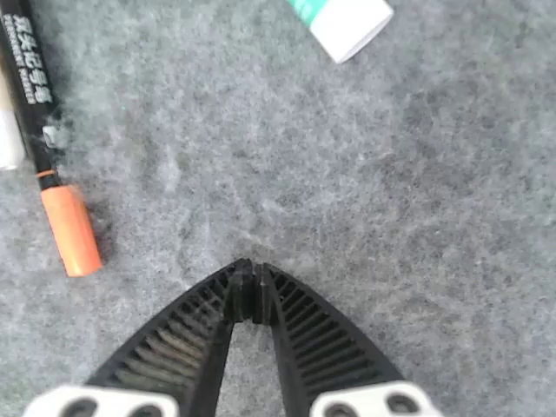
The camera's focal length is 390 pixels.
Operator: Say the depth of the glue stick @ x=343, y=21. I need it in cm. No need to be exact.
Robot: ~11 cm
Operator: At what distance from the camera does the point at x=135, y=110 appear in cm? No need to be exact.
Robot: ~12 cm
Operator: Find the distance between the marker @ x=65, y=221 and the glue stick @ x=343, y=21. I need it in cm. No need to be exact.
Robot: ~10 cm
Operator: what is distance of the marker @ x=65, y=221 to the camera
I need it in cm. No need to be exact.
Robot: ~11 cm
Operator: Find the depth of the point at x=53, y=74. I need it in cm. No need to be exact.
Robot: ~12 cm
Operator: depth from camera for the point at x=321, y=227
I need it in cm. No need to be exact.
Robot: ~13 cm
